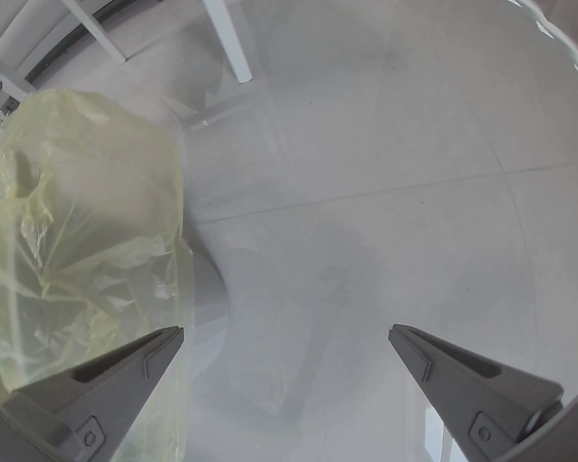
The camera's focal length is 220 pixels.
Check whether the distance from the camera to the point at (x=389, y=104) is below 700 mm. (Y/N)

Y

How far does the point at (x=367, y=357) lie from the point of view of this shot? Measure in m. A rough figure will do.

The distance between the lens and the point at (x=367, y=357) is 0.25 m.

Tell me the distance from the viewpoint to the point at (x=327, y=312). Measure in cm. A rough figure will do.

The depth of the point at (x=327, y=312) is 27 cm.

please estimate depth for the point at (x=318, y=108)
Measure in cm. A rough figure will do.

Looking through the camera, the point at (x=318, y=108) is about 32 cm away.

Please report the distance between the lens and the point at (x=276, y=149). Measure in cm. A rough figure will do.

The point at (x=276, y=149) lies at roughly 32 cm from the camera.

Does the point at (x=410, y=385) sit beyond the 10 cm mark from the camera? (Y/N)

Y

